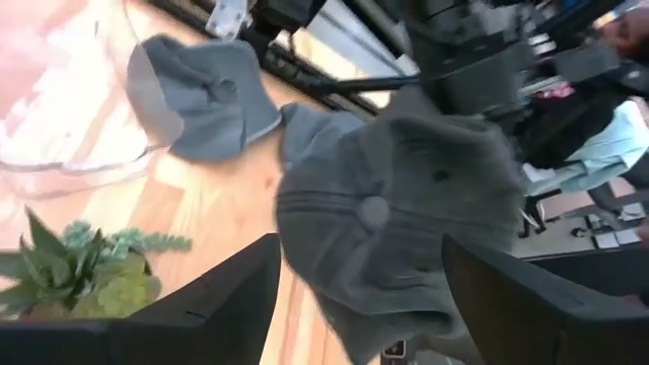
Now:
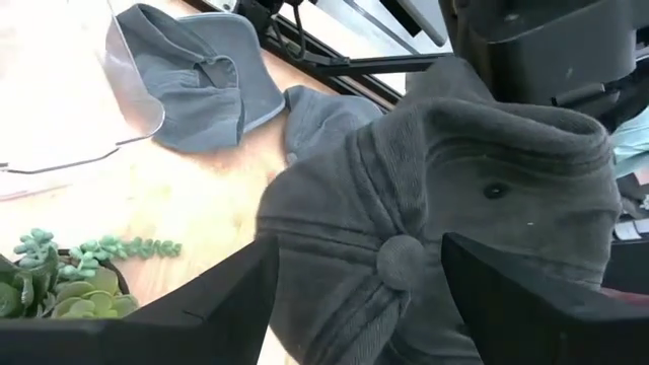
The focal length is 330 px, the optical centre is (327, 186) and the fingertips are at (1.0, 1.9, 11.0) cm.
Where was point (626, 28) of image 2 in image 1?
[510, 72]
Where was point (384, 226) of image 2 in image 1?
[363, 191]
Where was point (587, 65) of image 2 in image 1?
[492, 93]
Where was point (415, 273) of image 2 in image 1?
[381, 219]
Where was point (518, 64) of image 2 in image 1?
[452, 91]
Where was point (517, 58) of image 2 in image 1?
[450, 87]
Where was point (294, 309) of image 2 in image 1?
[304, 250]
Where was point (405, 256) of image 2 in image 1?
[375, 208]
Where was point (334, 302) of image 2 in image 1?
[329, 241]
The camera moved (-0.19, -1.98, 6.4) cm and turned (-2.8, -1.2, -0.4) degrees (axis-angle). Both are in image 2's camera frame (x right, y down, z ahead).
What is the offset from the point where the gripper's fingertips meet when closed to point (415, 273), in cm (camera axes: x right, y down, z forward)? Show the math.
In image 1: (381, 219)
Lens distortion: small
Without the rotation = (381, 219) rotated by (2.8, 1.2, 0.4) degrees = (388, 203)
Shift in y = 203 − 273 = -70 px
Pixels from centre = 203 − 186 = 17 px
Depth = (focal length × move down − pixels from centre × move ahead) ÷ shift = (330 × (-1.98) − 17 × 6.4) ÷ (-70) = (-653.4 − 108.8) ÷ (-70) = -762.2 ÷ (-70) = 10.9 cm
Right of the camera = (x − centre x) × depth ÷ focal length = (415 − 327) × 10.9 ÷ 330 = 2.9 cm
Down from the camera = (y − centre y) × depth ÷ focal length = (273 − 186) × 10.9 ÷ 330 = 2.9 cm
Offset = (right, down, depth) − fingertips = (2.9, 2.9, 10.9) − (1.0, 1.9, 11.0) = (1.9, 1.0, -0.1) cm
Between the fingers? yes
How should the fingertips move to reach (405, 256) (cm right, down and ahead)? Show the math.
In image 1: (375, 208)
Lens distortion: small
Without the rotation = (375, 208) rotated by (2.8, 1.2, 0.4) degrees = (382, 192)
Shift in y = 192 − 256 = -64 px
Pixels from centre = 192 − 186 = 6 px
Depth = (focal length × move down − pixels from centre × move ahead) ÷ shift = (330 × (-1.98) − 6 × 6.4) ÷ (-64) = (-653.4 − 38.4) ÷ (-64) = -691.8 ÷ (-64) = 10.8 cm
Right of the camera = (x − centre x) × depth ÷ focal length = (405 − 327) × 10.8 ÷ 330 = 2.6 cm
Down from the camera = (y − centre y) × depth ÷ focal length = (256 − 186) × 10.8 ÷ 330 = 2.3 cm
Offset = (right, down, depth) − fingertips = (2.6, 2.3, 10.8) − (1.0, 1.9, 11.0) = (1.6, 0.4, -0.2) cm
Between the fingers? yes
